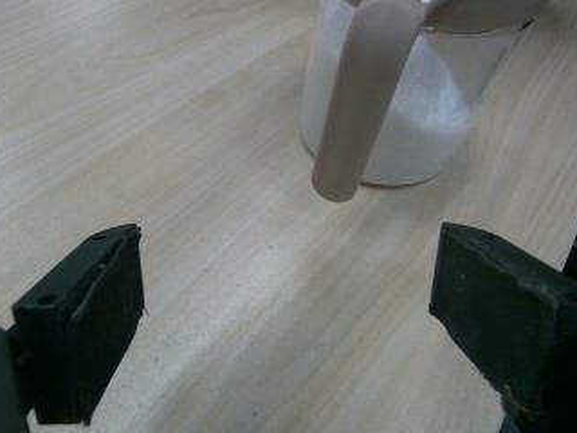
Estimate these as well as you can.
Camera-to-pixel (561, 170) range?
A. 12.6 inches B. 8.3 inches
B. 8.3 inches

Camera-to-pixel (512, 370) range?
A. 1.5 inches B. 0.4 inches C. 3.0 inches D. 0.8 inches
C. 3.0 inches

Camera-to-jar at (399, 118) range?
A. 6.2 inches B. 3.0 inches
A. 6.2 inches

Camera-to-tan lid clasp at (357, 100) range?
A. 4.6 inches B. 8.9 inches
A. 4.6 inches

